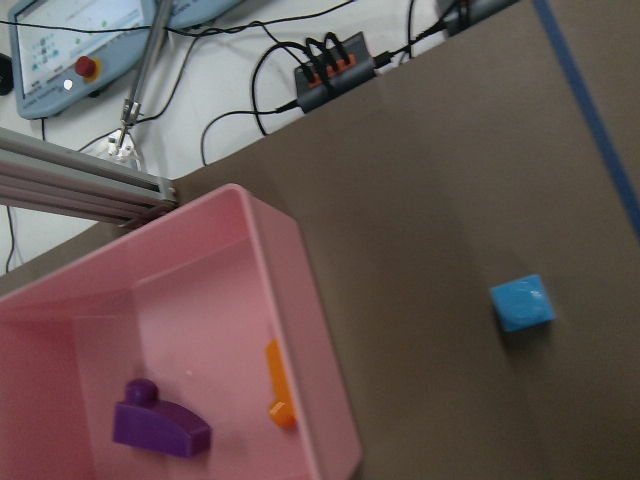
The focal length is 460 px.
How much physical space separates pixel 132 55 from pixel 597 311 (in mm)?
644

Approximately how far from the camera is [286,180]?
0.437 m

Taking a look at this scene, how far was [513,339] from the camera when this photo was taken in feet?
1.130

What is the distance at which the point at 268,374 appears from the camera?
0.420 meters

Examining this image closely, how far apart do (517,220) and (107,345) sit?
431 mm

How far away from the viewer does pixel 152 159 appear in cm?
65.6

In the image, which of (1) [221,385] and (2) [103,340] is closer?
(1) [221,385]

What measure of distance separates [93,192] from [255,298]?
0.562 ft

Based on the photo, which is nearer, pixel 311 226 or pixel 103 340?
pixel 311 226

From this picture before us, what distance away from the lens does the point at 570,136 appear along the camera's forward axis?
34.3 cm

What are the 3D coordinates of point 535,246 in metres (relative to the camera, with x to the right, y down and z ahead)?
(0.160, 0.006, 0.345)

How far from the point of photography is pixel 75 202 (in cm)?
40.8

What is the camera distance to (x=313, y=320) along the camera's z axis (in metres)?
0.378

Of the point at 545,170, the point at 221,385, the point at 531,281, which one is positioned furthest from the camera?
the point at 221,385

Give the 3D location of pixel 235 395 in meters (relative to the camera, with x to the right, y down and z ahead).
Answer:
(-0.080, 0.147, 0.432)

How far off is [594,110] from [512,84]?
62mm

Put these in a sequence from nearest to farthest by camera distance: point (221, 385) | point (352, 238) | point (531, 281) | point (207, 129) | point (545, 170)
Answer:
point (531, 281)
point (545, 170)
point (352, 238)
point (221, 385)
point (207, 129)

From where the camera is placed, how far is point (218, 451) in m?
0.433

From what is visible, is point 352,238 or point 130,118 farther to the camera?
point 130,118

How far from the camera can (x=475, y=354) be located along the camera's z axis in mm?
354

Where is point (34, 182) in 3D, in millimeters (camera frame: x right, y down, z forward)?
(-223, -44, 359)

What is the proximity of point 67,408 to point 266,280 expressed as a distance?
0.325 m

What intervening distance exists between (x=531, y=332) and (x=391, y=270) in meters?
0.115
